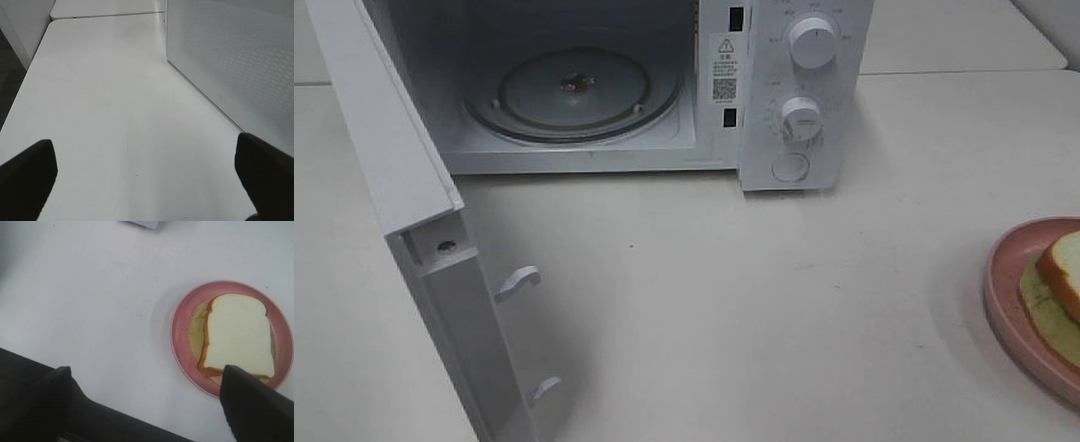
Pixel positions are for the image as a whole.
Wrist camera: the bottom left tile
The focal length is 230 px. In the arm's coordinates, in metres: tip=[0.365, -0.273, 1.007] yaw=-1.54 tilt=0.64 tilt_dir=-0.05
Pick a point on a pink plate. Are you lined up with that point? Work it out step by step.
Pink plate: at (179, 326)
Going straight down, the gripper lands at: (132, 386)
Offset right in the picture: about 0.083 m
Offset up in the picture: about 0.103 m
Picture right, in the arm's axes = (cos(yaw), sin(yaw)) = (cos(-1.54), sin(-1.54)) = (0.031, -1.000)
Picture up, in the arm's axes = (-sin(yaw), cos(yaw)) = (1.000, 0.031)
Move = offset right * picture right + offset up * picture up = 0.083 * (0.031, -1.000) + 0.103 * (1.000, 0.031) = (0.106, -0.080) m
Goal = tip + move = (0.365, -0.273) + (0.106, -0.080) = (0.471, -0.353) m
Length of the move = sqrt(0.106^2 + (-0.080)^2) = 0.133 m
Lined up (within 0.02 m)? 0.133 >= 0.02, so no
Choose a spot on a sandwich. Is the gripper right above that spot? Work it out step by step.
Sandwich: at (237, 336)
Going straight down, the gripper lands at: (132, 386)
Offset right in the picture: about 0.163 m
Offset up in the picture: about 0.077 m
Picture right, in the arm's axes = (cos(yaw), sin(yaw)) = (cos(-1.54), sin(-1.54)) = (0.031, -1.000)
Picture up, in the arm's axes = (-sin(yaw), cos(yaw)) = (1.000, 0.031)
Move = offset right * picture right + offset up * picture up = 0.163 * (0.031, -1.000) + 0.077 * (1.000, 0.031) = (0.082, -0.161) m
Goal = tip + move = (0.365, -0.273) + (0.082, -0.161) = (0.447, -0.434) m
Length of the move = sqrt(0.082^2 + (-0.161)^2) = 0.181 m
Lined up (within 0.02 m)? 0.181 >= 0.02, so no
